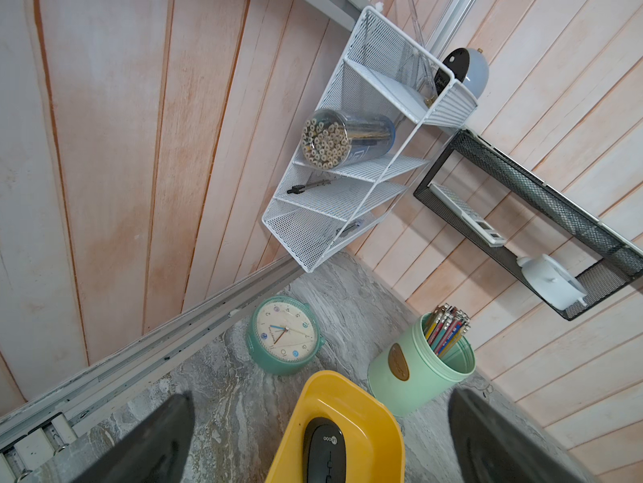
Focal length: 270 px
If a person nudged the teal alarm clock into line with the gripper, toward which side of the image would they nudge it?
right

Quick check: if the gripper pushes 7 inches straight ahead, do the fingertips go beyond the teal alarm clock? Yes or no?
no

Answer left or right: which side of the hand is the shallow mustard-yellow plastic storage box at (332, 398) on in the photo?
right

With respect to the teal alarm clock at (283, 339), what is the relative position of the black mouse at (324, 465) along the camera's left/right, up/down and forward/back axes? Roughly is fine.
3 inches to the right, 5 inches down, 4 inches back

